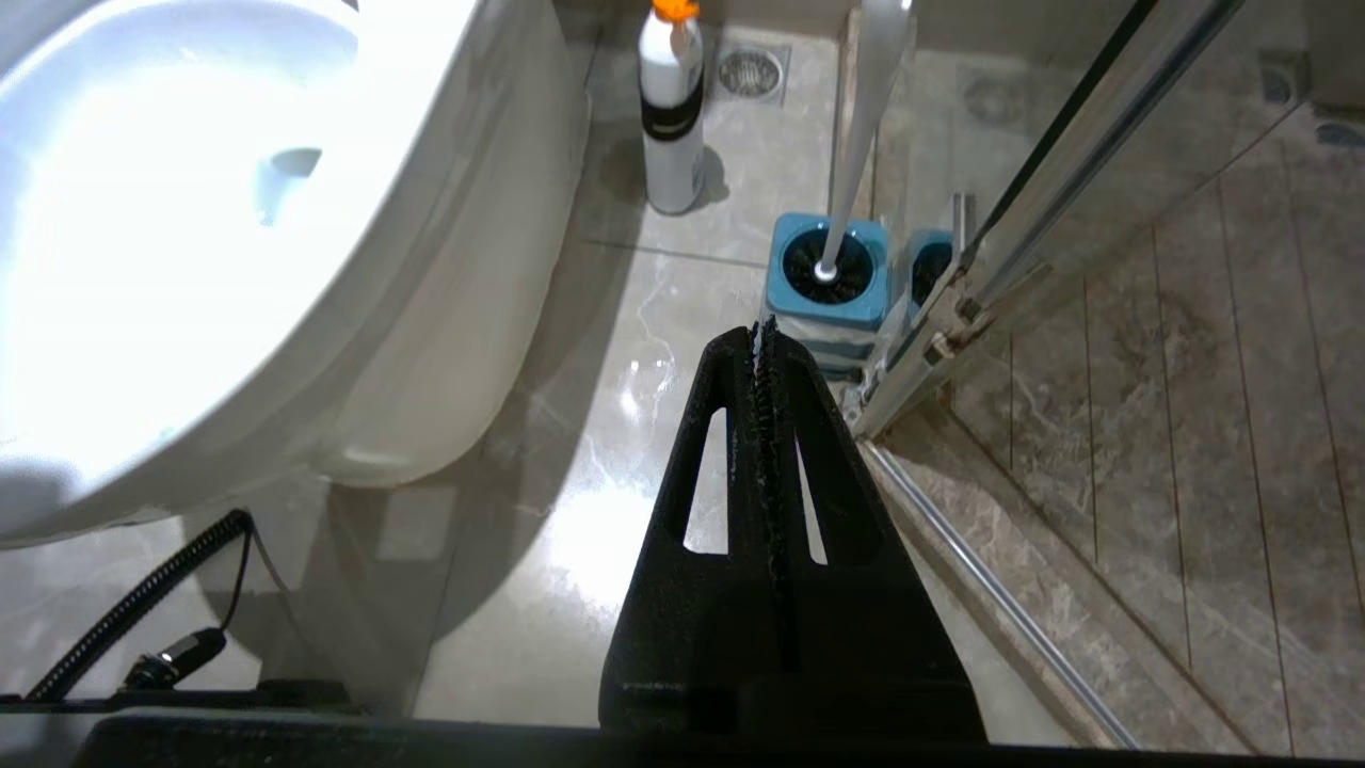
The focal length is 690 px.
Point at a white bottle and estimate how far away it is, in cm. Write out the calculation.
Pixel: (671, 108)
Edge pixels: (640, 108), (702, 106)
Size in the image = sqrt((702 - 640)^2 + (108 - 106)^2) = 62 px
Real size ≈ 6.2 cm
Depth = focal length * real size / size in the image = 690 * 6.2 / 62 = 69.0 cm
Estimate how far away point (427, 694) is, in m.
0.64
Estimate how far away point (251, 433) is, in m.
0.35
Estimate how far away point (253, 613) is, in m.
0.68
